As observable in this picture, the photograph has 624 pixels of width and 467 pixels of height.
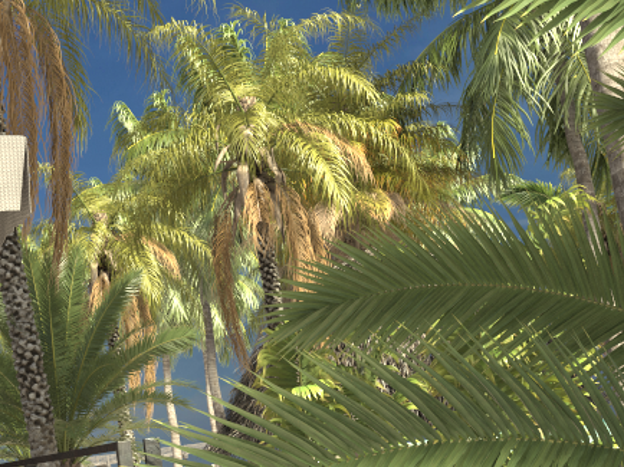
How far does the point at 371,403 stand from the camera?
2680 mm

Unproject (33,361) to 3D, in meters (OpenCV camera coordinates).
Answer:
(-3.90, 1.79, 17.59)

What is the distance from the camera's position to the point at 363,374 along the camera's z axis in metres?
13.8

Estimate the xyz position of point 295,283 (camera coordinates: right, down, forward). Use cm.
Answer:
(-5, 16, 402)

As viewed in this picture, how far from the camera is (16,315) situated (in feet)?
57.8

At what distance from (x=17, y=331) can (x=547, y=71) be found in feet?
45.4

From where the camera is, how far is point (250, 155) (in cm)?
1877

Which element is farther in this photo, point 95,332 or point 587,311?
point 95,332

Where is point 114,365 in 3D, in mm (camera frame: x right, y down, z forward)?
(-2757, 1844, 17581)

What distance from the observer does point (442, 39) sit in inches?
1138

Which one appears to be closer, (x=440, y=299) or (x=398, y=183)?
(x=440, y=299)

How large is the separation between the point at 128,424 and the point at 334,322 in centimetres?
1588

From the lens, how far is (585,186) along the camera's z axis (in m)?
27.4

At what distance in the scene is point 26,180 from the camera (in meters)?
3.50

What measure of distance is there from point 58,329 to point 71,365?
0.61 metres

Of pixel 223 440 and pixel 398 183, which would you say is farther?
pixel 398 183

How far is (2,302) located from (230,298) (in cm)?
355

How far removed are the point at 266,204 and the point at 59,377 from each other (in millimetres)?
4147

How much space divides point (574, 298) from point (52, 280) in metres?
14.5

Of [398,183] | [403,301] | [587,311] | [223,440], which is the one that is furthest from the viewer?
[398,183]

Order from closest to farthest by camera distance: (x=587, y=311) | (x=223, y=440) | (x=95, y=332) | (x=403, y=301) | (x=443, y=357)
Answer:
1. (x=223, y=440)
2. (x=443, y=357)
3. (x=587, y=311)
4. (x=403, y=301)
5. (x=95, y=332)

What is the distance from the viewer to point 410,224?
3.85 meters

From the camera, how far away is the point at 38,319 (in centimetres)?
1907
